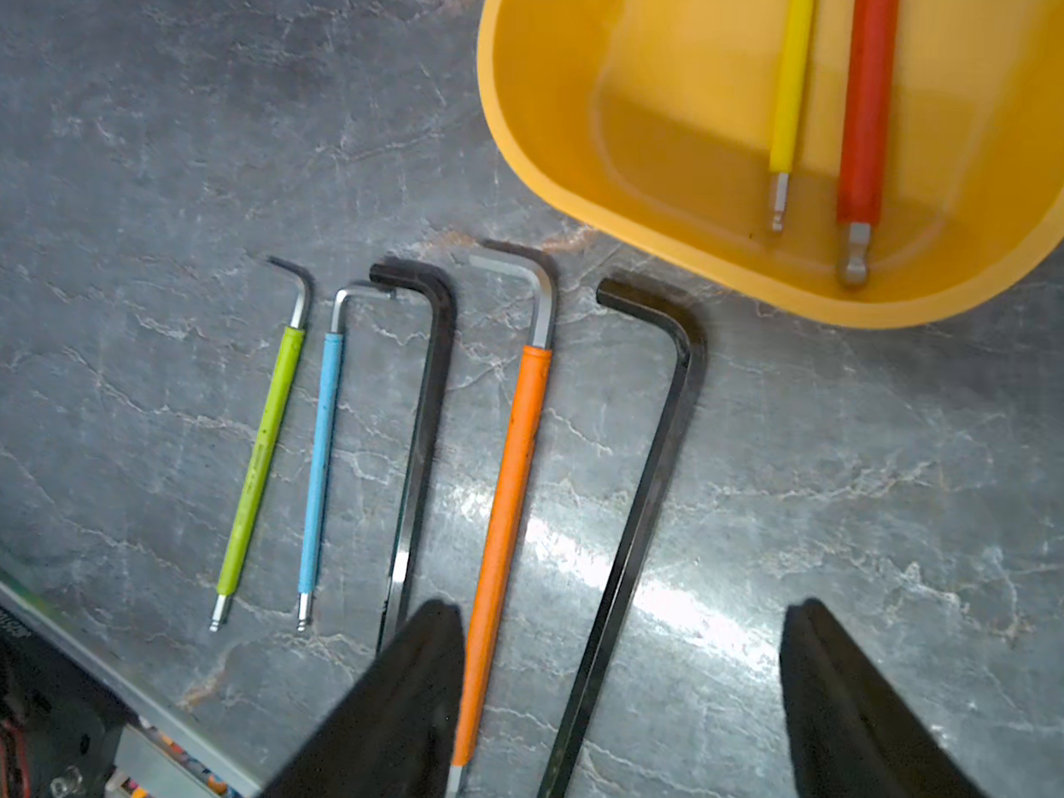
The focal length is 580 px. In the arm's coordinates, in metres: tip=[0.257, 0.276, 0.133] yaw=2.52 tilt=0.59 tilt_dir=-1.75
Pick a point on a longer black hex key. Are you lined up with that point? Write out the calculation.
Longer black hex key: pixel (640, 504)
Where the gripper would land: (704, 482)
Gap right in the picture ≈ -0.024 m
Gap up in the picture ≈ -0.008 m
Picture right, in the arm's axes = (cos(yaw), sin(yaw)) = (cos(2.52), sin(2.52)) = (-0.813, 0.582)
Picture up, in the arm's axes = (-sin(yaw), cos(yaw)) = (-0.582, -0.813)
Move = gap right × picture right + gap up × picture up = -0.024 × (-0.813, 0.582) + (-0.008) × (-0.582, -0.813) = (0.024, -0.007) m
New position = tip + move = (0.257, 0.276) + (0.024, -0.007) = (0.281, 0.269) m
Distance to move = √(0.024² + (-0.007)²) = 0.025 m
Lined up (within 0.02 m)? 0.025 ≥ 0.02, so no
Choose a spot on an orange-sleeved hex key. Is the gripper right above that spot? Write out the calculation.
Orange-sleeved hex key: pixel (510, 504)
Where the gripper would land: (704, 482)
Gap right in the picture ≈ -0.075 m
Gap up in the picture ≈ -0.012 m
Picture right, in the arm's axes = (cos(yaw), sin(yaw)) = (cos(2.52), sin(2.52)) = (-0.813, 0.582)
Picture up, in the arm's axes = (-sin(yaw), cos(yaw)) = (-0.582, -0.813)
Move = gap right × picture right + gap up × picture up = -0.075 × (-0.813, 0.582) + (-0.012) × (-0.582, -0.813) = (0.068, -0.034) m
New position = tip + move = (0.257, 0.276) + (0.068, -0.034) = (0.325, 0.242) m
Distance to move = √(0.068² + (-0.034)²) = 0.076 m
Lined up (within 0.02 m)? 0.076 ≥ 0.02, so no
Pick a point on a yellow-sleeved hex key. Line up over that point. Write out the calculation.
Yellow-sleeved hex key: pixel (798, 35)
Where the gripper would land: (704, 482)
Gap right in the picture ≈ 0.034 m
Gap up in the picture ≈ 0.150 m
Picture right, in the arm's axes = (cos(yaw), sin(yaw)) = (cos(2.52), sin(2.52)) = (-0.813, 0.582)
Picture up, in the arm's axes = (-sin(yaw), cos(yaw)) = (-0.582, -0.813)
Move = gap right × picture right + gap up × picture up = 0.034 × (-0.813, 0.582) + 0.150 × (-0.582, -0.813) = (-0.115, -0.102) m
New position = tip + move = (0.257, 0.276) + (-0.115, -0.102) = (0.142, 0.174) m
Distance to move = √((-0.115)² + (-0.102)²) = 0.154 m
Lined up already (within 0.02 m)? 0.154 ≥ 0.02, so no
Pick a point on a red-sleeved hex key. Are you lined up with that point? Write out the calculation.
Red-sleeved hex key: pixel (870, 78)
Where the gripper would land: (704, 482)
Gap right in the picture ≈ 0.056 m
Gap up in the picture ≈ 0.130 m
Picture right, in the arm's axes = (cos(yaw), sin(yaw)) = (cos(2.52), sin(2.52)) = (-0.813, 0.582)
Picture up, in the arm's axes = (-sin(yaw), cos(yaw)) = (-0.582, -0.813)
Move = gap right × picture right + gap up × picture up = 0.056 × (-0.813, 0.582) + 0.130 × (-0.582, -0.813) = (-0.121, -0.073) m
New position = tip + move = (0.257, 0.276) + (-0.121, -0.073) = (0.136, 0.203) m
Distance to move = √((-0.121)² + (-0.073)²) = 0.141 m
Lined up (within 0.02 m)? 0.141 ≥ 0.02, so no
